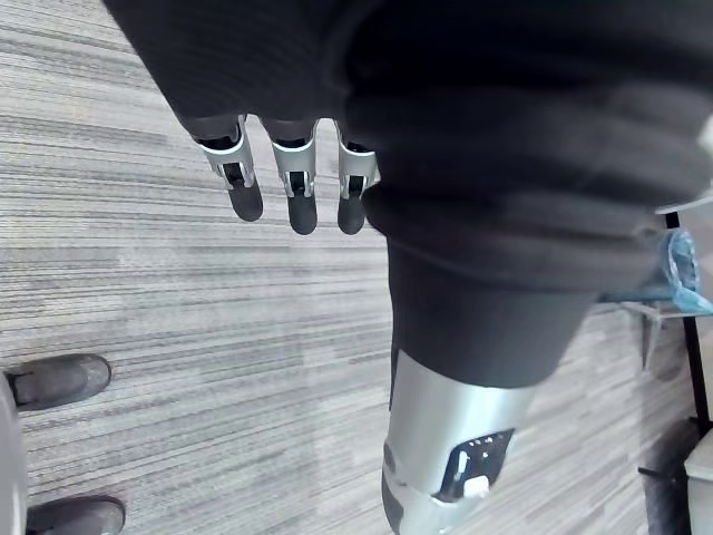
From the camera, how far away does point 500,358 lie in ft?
0.216

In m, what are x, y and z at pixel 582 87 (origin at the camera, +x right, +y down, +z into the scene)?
(0.029, -0.025, 0.045)

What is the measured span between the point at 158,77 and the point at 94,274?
54.0 cm

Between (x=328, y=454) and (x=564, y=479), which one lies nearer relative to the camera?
(x=328, y=454)

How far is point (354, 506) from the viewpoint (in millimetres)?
657

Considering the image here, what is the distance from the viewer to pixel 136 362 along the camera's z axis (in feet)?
1.653

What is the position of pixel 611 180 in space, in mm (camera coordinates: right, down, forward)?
(37, -15, 51)

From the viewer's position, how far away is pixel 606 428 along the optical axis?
4.074 ft

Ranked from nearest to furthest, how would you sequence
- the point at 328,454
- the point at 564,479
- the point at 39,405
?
the point at 39,405, the point at 328,454, the point at 564,479

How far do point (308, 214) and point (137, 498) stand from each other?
55.2 centimetres

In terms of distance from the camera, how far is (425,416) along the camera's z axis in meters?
0.076

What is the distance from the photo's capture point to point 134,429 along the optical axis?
1.623 feet

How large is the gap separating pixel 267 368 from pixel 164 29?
0.591 m

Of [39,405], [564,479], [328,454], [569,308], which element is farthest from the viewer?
[564,479]

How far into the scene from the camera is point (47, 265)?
463mm

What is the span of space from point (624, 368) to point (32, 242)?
1.815 meters

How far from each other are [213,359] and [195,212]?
245 millimetres

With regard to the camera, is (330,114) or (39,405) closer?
(330,114)

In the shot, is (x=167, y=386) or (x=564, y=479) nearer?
(x=167, y=386)

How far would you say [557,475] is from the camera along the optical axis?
1038mm

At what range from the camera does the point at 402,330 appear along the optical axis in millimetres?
77

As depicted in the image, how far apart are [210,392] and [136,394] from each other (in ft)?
0.327

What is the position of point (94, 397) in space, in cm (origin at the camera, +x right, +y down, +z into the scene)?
(-38.1, 16.9, 47.7)
